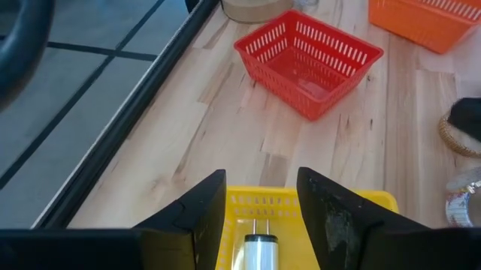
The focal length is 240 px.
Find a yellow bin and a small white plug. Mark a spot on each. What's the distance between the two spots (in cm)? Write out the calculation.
Yellow bin: at (289, 224), depth ≈ 24.2 cm
Small white plug: at (258, 251), depth ≈ 20.5 cm
Offset in the image plane ≈ 3.5 cm
Depth offset = 24.2 - 20.5 = 3.7 cm
Total distance = √(offset in the image plane² + depth offset²) = √(3.5² + 3.7²) = 5.1 cm
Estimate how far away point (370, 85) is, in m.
0.33
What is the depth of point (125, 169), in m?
0.31
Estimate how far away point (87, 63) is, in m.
2.03
